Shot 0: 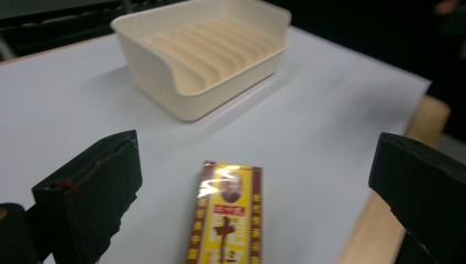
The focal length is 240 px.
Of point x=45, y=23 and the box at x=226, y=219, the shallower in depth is the box at x=226, y=219.
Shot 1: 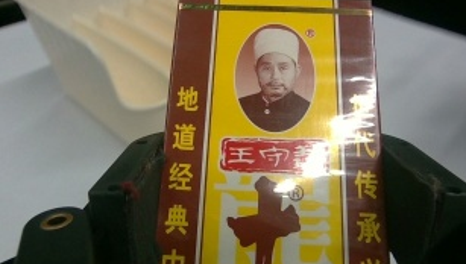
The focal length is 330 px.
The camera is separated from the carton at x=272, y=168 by 79 mm.
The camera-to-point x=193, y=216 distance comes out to 76 mm.
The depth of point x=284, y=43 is 90 mm.
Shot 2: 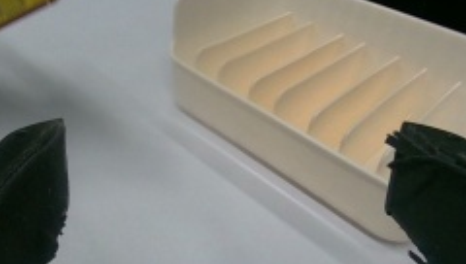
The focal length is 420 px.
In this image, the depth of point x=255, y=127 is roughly 301 mm.
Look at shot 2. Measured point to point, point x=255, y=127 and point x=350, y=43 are 131 mm apart.
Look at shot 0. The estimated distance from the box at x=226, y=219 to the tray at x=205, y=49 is 231 mm.
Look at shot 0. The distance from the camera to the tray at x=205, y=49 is 331 mm.
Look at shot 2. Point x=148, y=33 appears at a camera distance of 465 mm.
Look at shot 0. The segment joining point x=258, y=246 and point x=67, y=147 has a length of 231 mm.
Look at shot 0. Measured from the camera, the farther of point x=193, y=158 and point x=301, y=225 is point x=193, y=158.
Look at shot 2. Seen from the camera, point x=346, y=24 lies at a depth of 369 mm.
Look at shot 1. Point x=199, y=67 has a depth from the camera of 88 mm.
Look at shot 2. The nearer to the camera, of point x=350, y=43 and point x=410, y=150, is point x=410, y=150.
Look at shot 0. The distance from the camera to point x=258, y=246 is 187 mm.
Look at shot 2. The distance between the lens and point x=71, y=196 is 269 mm.
